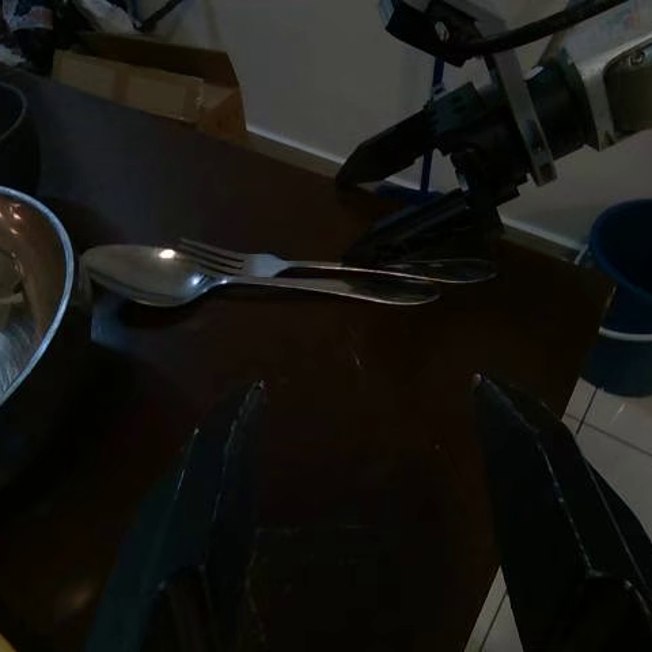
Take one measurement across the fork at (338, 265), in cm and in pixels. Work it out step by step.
Actual size ≈ 16.9 cm
Edge pixels: (187, 255), (493, 277)
Size in pixels = sqrt((493 - 187)^2 + (277 - 255)^2) = 307 px
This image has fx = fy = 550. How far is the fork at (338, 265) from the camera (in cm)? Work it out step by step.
Distance = focal length * actual size / size in pixels = 550 * 16.9 / 307 = 30.3 cm
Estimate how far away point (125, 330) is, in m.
0.277
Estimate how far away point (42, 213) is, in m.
0.235
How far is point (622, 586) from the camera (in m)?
0.064
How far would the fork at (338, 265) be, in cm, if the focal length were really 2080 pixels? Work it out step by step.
Distance = focal length * actual size / size in pixels = 2080 * 16.9 / 307 = 114.5 cm
